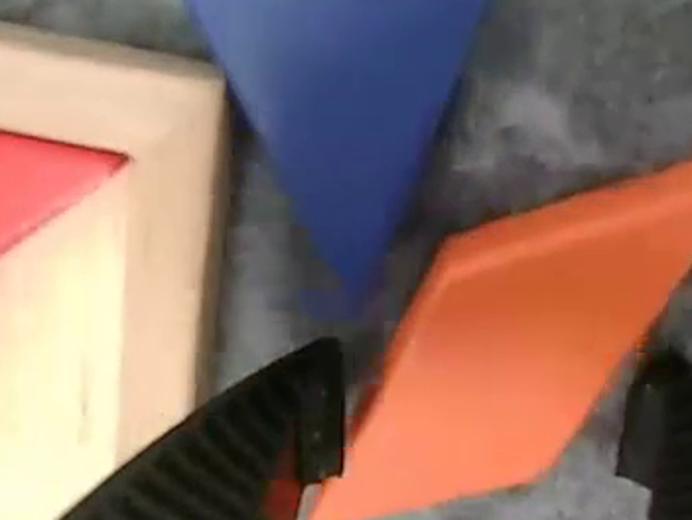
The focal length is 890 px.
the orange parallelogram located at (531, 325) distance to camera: 10.7cm
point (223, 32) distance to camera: 9.8cm
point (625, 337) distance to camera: 10.8cm
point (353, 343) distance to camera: 12.1cm
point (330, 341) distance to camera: 11.9cm
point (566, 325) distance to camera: 10.7cm
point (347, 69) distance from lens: 9.8cm
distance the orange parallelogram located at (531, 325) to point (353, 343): 2.6cm
